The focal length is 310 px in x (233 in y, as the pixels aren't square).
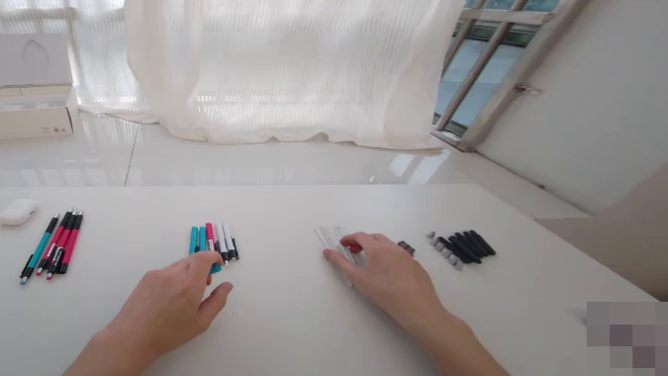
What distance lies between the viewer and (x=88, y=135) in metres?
0.953

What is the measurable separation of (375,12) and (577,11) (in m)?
0.368

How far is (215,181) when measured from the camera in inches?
49.34

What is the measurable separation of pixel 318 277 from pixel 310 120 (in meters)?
0.661

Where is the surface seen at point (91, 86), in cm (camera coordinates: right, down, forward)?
(-73.6, -40.7, 76.7)

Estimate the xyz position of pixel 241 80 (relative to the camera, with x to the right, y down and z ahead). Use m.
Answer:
(-0.230, -0.413, 0.879)

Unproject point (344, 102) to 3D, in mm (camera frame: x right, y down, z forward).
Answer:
(51, -344, 1044)

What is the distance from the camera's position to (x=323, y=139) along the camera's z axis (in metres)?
0.985

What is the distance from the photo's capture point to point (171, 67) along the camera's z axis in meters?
0.700

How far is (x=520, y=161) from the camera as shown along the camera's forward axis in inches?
40.47

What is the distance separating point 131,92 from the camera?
0.838 m

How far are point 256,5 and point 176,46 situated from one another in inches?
10.59

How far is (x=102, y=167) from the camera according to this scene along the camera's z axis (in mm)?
1084

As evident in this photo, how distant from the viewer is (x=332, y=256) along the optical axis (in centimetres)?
51.4

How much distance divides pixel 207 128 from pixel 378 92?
1.812 feet

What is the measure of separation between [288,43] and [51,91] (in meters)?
0.805

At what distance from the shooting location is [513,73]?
3.040ft

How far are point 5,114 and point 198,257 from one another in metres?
0.754
